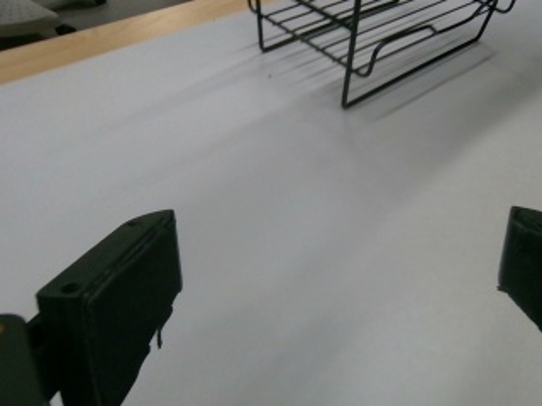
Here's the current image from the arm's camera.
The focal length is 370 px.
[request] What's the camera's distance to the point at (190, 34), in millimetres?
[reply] Estimated at 356 mm.
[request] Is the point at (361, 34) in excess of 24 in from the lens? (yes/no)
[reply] no
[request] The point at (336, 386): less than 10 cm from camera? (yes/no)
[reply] no
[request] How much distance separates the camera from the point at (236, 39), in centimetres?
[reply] About 35.0 cm from the camera.
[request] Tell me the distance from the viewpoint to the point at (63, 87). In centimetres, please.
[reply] Around 30.3 cm.
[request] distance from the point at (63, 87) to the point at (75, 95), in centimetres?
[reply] It comes to 1.7 cm.
